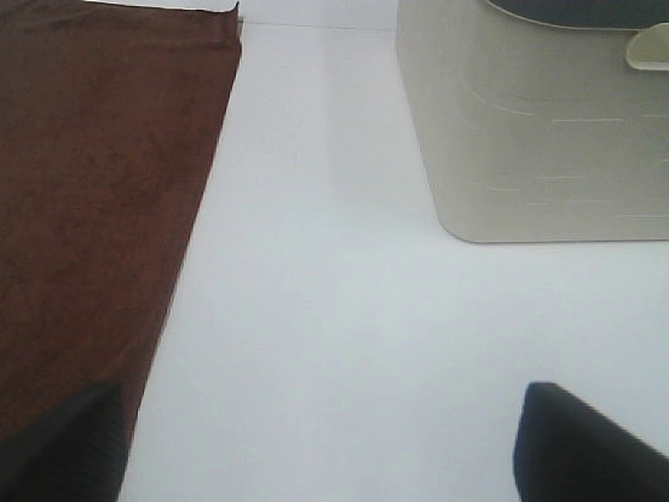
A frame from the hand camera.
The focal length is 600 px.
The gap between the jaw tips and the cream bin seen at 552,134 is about 30.1 centimetres.
